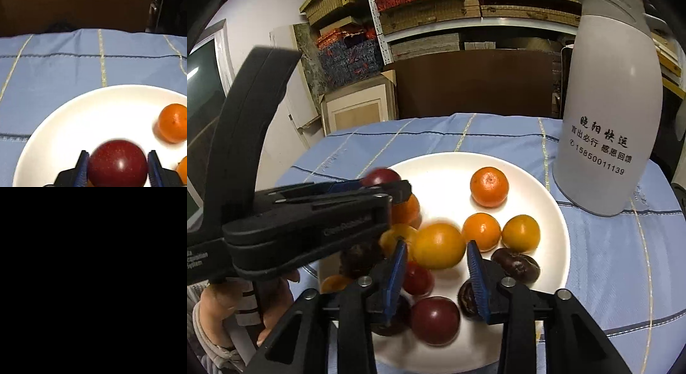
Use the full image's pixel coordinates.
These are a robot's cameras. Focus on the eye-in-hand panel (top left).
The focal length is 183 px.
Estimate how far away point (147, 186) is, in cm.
17.7
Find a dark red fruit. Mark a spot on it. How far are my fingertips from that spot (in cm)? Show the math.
Where the fingertips would meet: pixel (117, 158), depth ≈ 13.1 cm
Dark red fruit: pixel (117, 171), depth ≈ 9.6 cm
Forward = object depth - fingertip depth = 9.6 - 13.1 = -3.5 cm
Right of the fingertips ≈ 0.0 cm
Down from the fingertips ≈ -0.2 cm
Total distance = √(forward² + right² + down²) = √((-3.5)² + 0.0² + (-0.2)²) = 3.5 cm
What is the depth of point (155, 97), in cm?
22.9
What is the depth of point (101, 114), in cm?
21.1
